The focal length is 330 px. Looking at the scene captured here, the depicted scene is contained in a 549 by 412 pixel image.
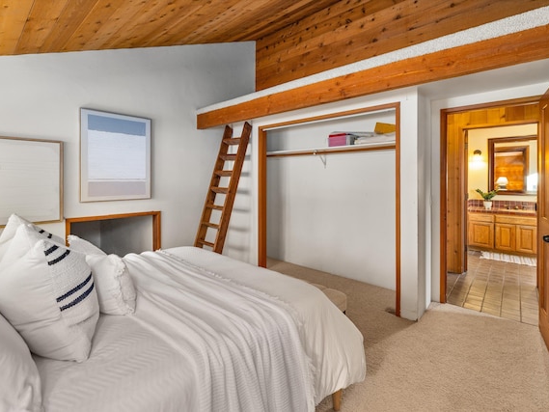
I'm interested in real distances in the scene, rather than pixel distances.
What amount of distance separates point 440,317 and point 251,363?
2223 mm

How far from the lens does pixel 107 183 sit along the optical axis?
11.0 ft

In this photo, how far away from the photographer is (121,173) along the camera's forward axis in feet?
11.3

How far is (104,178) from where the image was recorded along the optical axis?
3319mm

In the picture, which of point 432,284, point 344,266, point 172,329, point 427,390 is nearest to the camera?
point 172,329

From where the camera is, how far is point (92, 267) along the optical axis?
1.45 meters

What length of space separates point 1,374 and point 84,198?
107 inches

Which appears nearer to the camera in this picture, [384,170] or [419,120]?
[419,120]

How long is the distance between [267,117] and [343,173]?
1.13m

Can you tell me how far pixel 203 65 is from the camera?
4152mm

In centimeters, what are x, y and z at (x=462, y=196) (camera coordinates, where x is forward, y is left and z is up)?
(421, -237, 12)

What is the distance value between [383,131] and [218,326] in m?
2.86

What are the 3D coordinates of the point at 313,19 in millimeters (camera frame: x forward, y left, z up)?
(3656, -424, 2053)

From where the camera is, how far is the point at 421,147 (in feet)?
9.14

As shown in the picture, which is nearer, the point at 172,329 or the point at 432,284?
the point at 172,329

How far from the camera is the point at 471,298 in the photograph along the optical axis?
132 inches

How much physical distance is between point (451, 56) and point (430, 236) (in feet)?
5.37

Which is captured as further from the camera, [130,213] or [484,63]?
[130,213]

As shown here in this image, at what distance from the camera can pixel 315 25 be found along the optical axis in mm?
3629

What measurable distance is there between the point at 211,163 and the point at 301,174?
1.20 meters

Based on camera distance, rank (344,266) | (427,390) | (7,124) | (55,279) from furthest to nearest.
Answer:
(344,266)
(7,124)
(427,390)
(55,279)

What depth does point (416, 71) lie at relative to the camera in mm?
2307

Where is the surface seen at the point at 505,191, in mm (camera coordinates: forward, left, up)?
(5441, -3739, 234)
